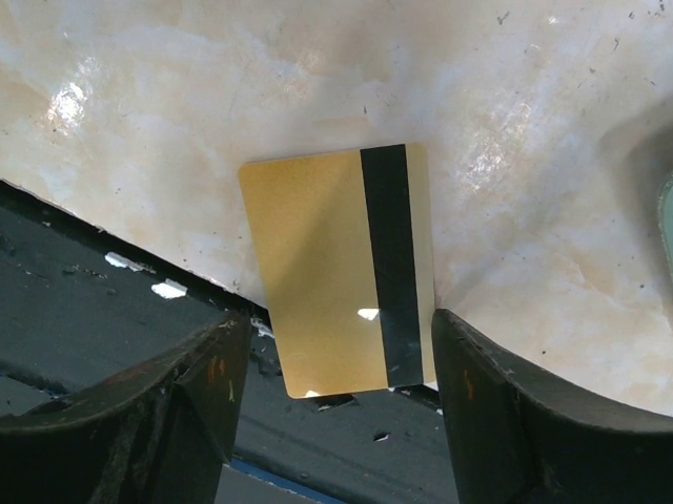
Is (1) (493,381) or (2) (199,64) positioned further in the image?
(2) (199,64)

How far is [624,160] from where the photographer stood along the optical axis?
127mm

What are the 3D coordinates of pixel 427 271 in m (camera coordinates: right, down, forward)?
(0.029, 0.006, 0.144)

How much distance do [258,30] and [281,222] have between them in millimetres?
52

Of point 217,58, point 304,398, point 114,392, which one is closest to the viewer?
point 114,392

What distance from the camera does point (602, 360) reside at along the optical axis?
157mm

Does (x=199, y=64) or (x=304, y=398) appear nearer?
(x=199, y=64)

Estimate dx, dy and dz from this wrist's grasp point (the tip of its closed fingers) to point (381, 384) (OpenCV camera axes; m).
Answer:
(0.016, 0.026, 0.013)

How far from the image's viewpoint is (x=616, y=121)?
0.122m

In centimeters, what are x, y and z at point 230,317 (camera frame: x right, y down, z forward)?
(-3.0, 1.9, 13.2)

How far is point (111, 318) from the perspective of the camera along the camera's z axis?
15.2 cm

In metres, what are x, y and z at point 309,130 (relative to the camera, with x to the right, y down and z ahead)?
(-0.007, -0.033, 0.126)

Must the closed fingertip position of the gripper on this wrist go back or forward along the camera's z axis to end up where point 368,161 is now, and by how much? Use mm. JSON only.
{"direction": "back", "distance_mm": 20}

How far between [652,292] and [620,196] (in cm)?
3.8

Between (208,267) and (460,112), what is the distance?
8.8 cm

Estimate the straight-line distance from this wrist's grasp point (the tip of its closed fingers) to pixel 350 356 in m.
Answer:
0.018

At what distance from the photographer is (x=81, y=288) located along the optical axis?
0.148 metres

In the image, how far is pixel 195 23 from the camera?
0.379 feet

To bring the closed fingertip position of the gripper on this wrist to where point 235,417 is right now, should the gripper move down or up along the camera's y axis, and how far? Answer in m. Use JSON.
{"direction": "down", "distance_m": 0.025}

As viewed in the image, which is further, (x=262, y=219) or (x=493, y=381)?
(x=262, y=219)

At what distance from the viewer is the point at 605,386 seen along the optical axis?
0.162m

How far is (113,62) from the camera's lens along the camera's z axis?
0.394 ft

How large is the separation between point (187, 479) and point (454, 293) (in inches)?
3.70

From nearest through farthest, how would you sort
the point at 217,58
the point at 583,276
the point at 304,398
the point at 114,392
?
the point at 114,392 → the point at 217,58 → the point at 583,276 → the point at 304,398

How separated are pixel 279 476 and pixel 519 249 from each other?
0.127 meters

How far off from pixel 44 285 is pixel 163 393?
93 mm

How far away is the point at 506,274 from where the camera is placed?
0.144 m
